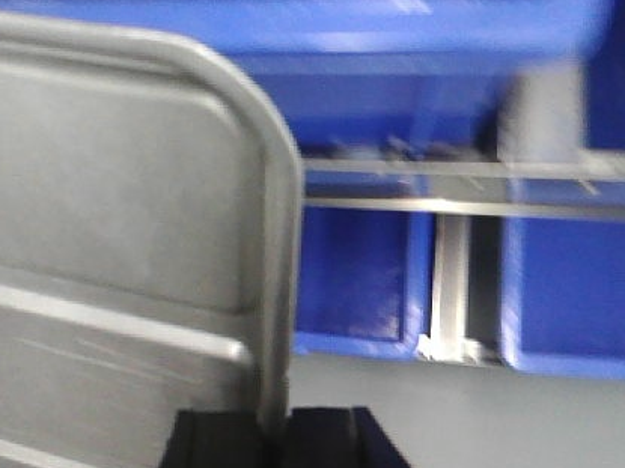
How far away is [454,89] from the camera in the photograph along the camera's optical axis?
0.272 m

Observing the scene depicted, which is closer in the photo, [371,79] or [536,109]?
[371,79]

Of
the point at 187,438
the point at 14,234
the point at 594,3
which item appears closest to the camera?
the point at 187,438

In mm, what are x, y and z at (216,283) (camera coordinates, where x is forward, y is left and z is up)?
(126, 16, -8)

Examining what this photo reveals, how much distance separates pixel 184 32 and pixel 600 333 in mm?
789

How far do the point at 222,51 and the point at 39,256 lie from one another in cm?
11.4

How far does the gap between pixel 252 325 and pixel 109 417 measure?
4.2 centimetres

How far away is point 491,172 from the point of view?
0.361 meters

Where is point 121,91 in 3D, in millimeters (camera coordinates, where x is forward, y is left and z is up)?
(116, 30, 22)

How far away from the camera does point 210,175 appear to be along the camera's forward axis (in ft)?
0.387

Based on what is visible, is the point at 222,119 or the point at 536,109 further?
the point at 536,109

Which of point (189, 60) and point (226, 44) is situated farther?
point (226, 44)

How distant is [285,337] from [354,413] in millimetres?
18

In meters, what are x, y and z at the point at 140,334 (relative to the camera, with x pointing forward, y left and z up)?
(0.135, 0.032, -0.019)

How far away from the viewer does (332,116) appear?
31.4 cm

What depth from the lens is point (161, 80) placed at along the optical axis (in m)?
0.112

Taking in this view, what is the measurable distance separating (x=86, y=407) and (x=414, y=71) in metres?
0.153

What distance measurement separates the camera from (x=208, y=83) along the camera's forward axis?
0.358 ft

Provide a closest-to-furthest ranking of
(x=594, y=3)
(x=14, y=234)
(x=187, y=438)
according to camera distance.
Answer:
(x=187, y=438), (x=14, y=234), (x=594, y=3)

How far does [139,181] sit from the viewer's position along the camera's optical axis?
0.119 m

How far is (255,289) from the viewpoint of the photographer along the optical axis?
124mm

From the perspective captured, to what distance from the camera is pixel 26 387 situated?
0.150 metres

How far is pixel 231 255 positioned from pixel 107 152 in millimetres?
26
